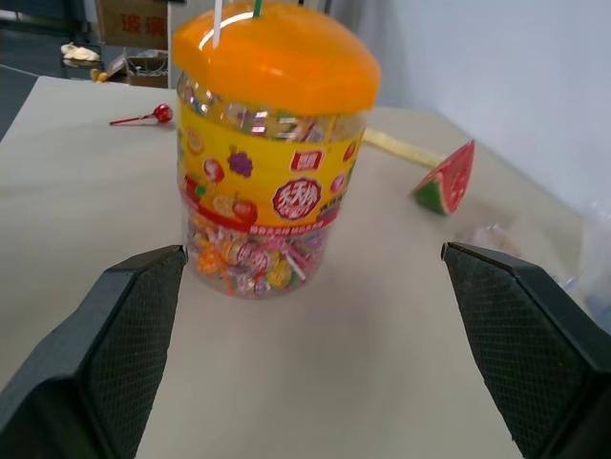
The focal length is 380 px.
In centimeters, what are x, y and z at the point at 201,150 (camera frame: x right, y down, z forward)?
(-6.2, -4.9, 23.9)

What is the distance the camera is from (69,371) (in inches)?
2.14

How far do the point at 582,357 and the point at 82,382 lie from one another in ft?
0.245

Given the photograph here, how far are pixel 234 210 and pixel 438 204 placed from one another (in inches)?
10.61

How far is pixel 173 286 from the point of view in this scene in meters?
0.094

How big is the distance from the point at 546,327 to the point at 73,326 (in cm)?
7.9

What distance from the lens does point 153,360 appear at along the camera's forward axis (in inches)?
3.07

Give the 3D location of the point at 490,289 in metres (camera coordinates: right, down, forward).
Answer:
(0.041, 0.013, 0.080)

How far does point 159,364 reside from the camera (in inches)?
3.27

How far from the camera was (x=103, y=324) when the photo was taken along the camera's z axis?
0.061 metres

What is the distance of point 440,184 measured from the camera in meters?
0.405

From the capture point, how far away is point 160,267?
0.278 feet

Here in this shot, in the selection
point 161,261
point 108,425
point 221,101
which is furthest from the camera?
point 221,101

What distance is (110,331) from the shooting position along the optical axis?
61mm

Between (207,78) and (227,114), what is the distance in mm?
22

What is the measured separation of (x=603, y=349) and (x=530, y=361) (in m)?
0.012

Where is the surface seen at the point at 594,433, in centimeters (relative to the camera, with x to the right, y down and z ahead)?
(4.4, 3.1, 5.6)

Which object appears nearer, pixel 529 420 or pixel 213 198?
pixel 529 420

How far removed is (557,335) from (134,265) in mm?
79

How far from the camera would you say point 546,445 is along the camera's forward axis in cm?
6.2

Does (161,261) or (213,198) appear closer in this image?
(161,261)

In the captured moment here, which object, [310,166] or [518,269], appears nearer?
[518,269]

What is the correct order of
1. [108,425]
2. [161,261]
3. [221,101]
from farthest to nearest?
[221,101], [161,261], [108,425]
